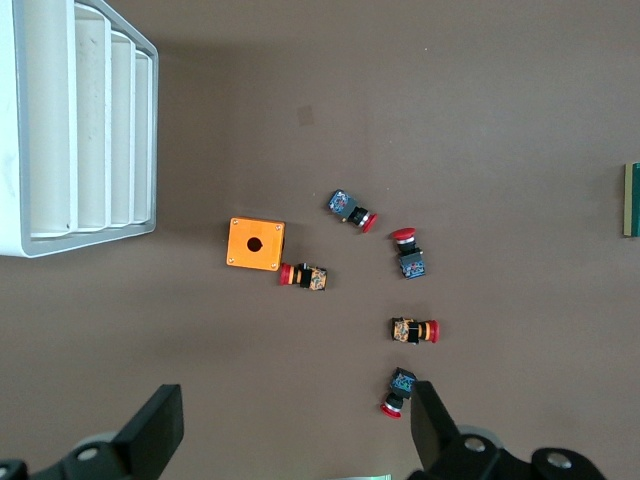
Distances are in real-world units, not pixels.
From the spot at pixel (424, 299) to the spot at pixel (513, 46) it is 428 millimetres.
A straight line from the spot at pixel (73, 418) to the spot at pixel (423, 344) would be 623 millimetres long.
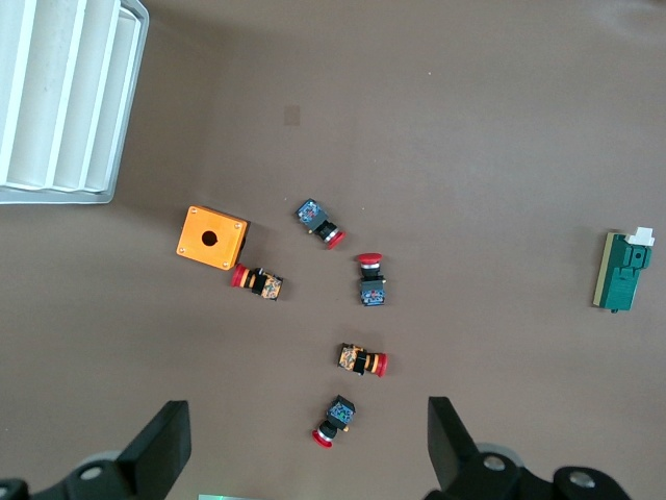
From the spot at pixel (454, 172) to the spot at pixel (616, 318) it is 366 millimetres.
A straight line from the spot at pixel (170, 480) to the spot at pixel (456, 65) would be 635 millimetres long.
